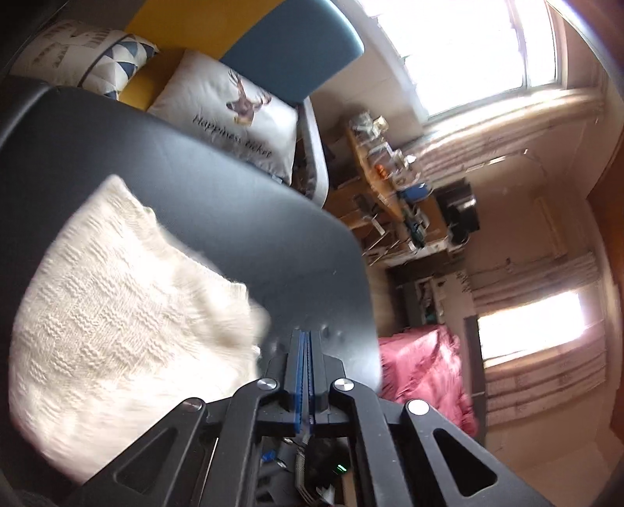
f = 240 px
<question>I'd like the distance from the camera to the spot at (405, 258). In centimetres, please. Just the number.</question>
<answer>229.0</answer>
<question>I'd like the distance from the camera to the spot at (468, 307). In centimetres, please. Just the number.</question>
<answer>232.5</answer>
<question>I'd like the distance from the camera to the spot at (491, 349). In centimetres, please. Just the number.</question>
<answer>208.6</answer>
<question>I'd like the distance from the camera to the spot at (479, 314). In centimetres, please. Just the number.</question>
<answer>225.2</answer>
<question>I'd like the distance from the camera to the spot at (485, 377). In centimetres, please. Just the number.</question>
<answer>205.7</answer>
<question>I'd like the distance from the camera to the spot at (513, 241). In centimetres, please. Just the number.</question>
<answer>201.9</answer>
